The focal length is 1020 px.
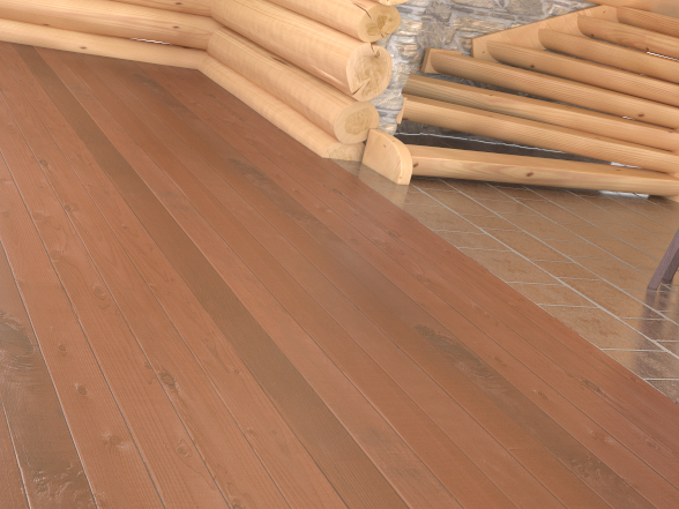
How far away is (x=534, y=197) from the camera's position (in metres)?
7.91

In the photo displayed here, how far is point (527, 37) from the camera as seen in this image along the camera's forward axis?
9.48 metres

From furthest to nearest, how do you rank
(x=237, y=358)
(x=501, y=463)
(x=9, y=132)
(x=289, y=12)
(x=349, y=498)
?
(x=289, y=12)
(x=9, y=132)
(x=237, y=358)
(x=501, y=463)
(x=349, y=498)

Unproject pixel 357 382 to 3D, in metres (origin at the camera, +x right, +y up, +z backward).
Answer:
(0.07, -0.50, -4.00)

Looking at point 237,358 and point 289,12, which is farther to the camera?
point 289,12

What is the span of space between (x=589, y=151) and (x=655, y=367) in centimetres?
397

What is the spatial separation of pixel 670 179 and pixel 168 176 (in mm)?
4650

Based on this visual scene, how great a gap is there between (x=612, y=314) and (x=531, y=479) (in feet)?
7.19

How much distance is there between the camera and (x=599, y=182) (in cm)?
844

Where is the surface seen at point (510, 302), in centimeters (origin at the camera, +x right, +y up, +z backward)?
(88, -25, -538)

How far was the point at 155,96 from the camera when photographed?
8.39 metres

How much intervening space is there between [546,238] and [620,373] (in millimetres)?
2151

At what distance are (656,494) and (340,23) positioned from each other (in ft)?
15.6

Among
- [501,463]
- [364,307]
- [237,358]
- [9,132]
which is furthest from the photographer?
[9,132]

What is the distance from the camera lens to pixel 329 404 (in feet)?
12.3

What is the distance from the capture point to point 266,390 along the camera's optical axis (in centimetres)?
374

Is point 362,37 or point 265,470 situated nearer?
point 265,470

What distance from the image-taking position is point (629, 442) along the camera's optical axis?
4076mm

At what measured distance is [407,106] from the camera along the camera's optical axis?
7941 millimetres

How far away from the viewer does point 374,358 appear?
4.27 metres

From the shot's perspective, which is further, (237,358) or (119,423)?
(237,358)

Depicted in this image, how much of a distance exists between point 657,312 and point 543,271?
0.66 m

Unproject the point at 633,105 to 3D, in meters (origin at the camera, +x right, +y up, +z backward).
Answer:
(2.48, 1.26, -8.92)
